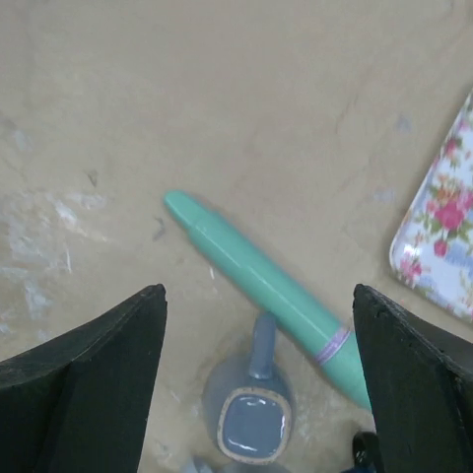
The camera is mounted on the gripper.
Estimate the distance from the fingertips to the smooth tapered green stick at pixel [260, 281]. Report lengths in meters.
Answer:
0.170 meters.
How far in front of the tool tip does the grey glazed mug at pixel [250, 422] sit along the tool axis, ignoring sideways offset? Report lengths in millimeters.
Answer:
12 millimeters.
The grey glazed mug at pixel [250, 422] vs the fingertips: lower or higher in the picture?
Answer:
Lower.
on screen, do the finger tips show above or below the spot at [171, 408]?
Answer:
Above.
